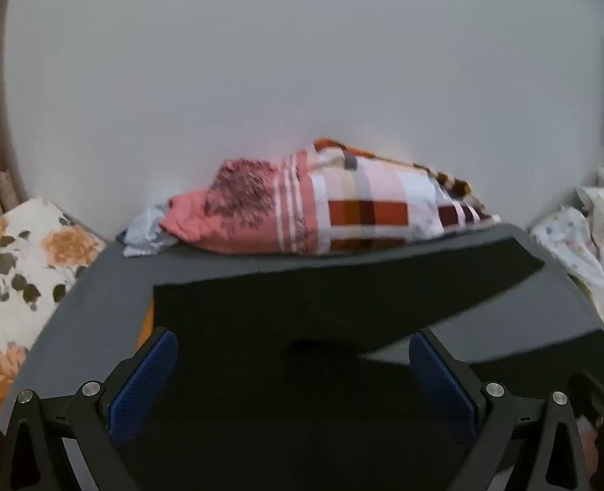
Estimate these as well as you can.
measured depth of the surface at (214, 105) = 53.5 centimetres
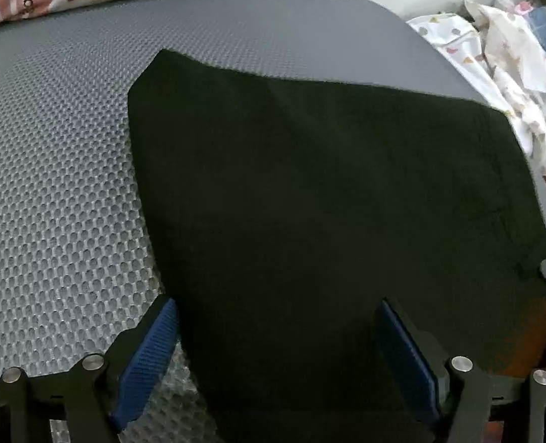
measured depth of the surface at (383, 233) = 16.1 centimetres
